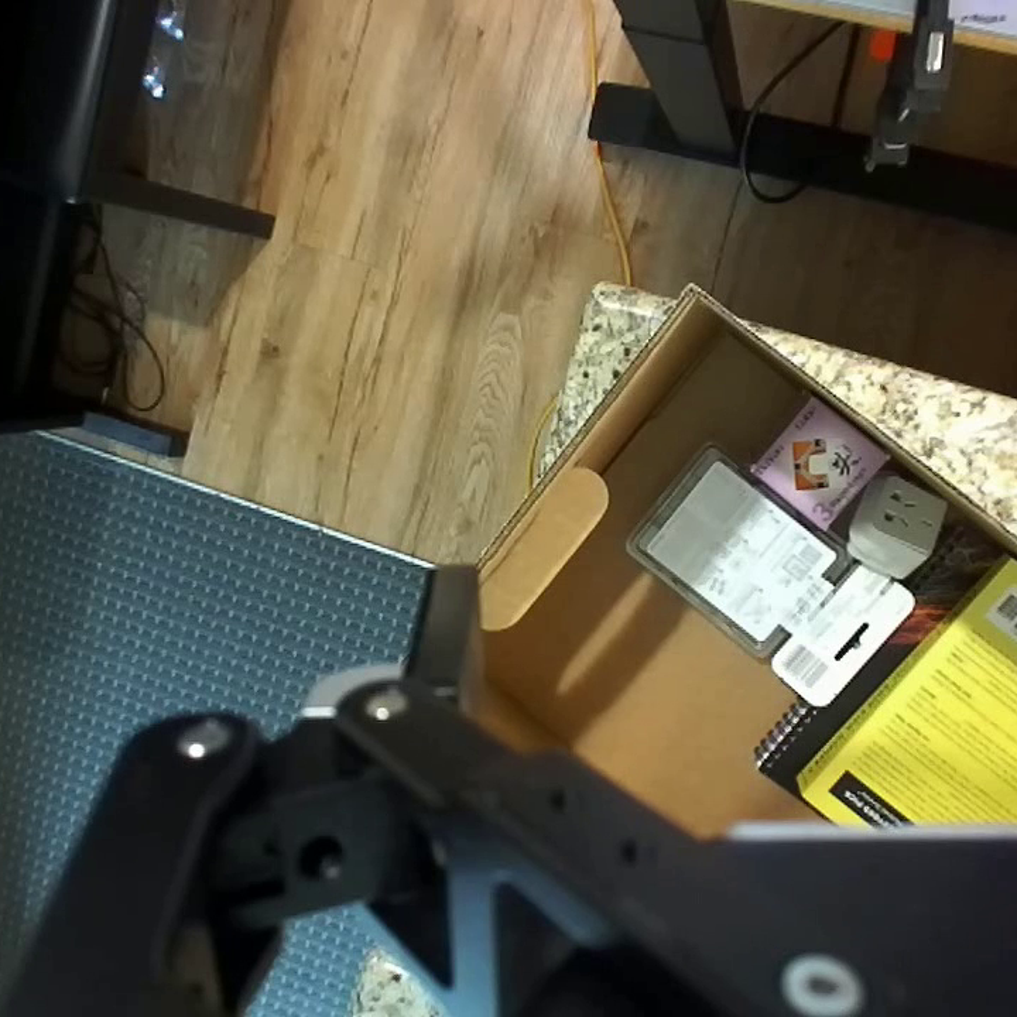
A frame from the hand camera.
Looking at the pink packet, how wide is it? 61 millimetres
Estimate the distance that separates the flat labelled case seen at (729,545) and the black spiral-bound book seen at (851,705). 135 millimetres
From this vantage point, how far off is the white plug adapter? 652 millimetres
